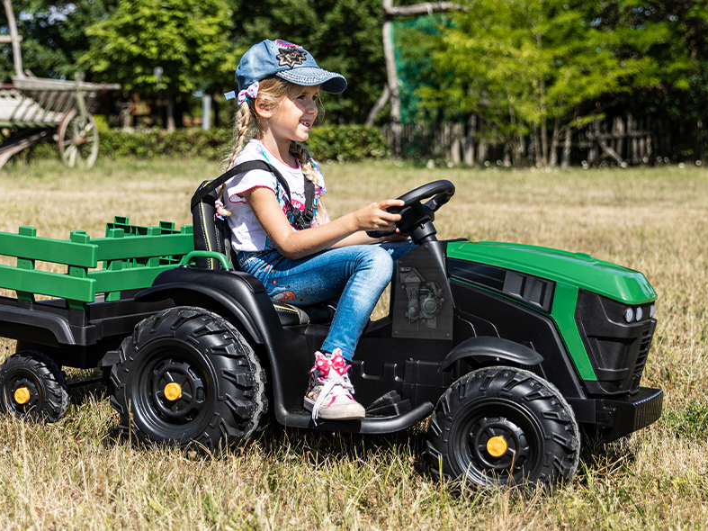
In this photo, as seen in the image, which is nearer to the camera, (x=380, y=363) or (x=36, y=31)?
(x=380, y=363)

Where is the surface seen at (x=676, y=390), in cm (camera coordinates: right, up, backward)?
(141, -55, -401)

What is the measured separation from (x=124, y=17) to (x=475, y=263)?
44.1 m

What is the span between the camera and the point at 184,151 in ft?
93.6

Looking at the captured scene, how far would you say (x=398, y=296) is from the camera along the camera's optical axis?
294 cm

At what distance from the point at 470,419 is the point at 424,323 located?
36cm

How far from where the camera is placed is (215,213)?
323cm

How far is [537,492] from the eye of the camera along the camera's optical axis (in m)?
2.63

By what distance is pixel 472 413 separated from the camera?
272 centimetres

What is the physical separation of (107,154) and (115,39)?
17.8 m

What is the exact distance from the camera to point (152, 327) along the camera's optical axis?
3.03m

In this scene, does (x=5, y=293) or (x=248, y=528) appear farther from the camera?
(x=5, y=293)

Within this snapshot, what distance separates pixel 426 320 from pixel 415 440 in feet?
2.11

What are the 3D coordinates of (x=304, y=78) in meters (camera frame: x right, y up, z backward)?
(-0.18, 0.67, -3.15)

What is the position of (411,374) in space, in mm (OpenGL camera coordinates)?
(189, -363, -2955)

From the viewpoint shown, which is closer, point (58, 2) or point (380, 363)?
point (380, 363)

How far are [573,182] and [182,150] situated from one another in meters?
14.6

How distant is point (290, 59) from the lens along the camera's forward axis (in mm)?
3195

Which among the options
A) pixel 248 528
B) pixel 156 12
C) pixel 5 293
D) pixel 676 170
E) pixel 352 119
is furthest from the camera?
pixel 352 119

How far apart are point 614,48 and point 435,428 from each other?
25.5 m

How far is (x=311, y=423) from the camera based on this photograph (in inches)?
114

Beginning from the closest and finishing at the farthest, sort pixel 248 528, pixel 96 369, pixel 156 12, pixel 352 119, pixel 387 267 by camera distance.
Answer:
pixel 248 528
pixel 387 267
pixel 96 369
pixel 156 12
pixel 352 119

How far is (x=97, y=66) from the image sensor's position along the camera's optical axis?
148 feet
